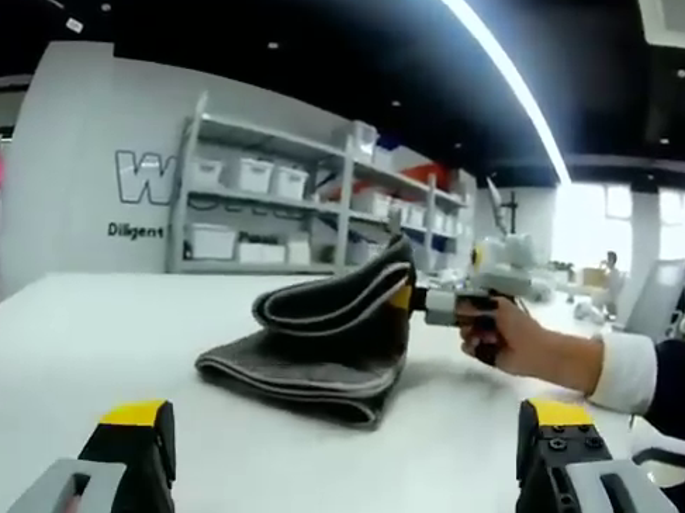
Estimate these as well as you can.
Going by depth from the camera, is the spot at pixel (401, 340) the nearer one relative to the spot at pixel (460, 132)?
Answer: Yes.
Could you check if the spot at pixel (232, 80) is closer to the camera than 2 metres?
Answer: No.
Camera-to-spot at pixel (331, 479) range, in metres?
Answer: 0.14
Measure how far the spot at pixel (352, 40) and the spot at pixel (232, 80) are from each other. (in metres)
Answer: 1.30
Which of the spot at pixel (507, 169) or the spot at pixel (352, 40) is the shorter distance from the camera?
Answer: spot at pixel (352, 40)
Report the depth value at the spot at pixel (484, 208). (in metres)
Answer: 5.55
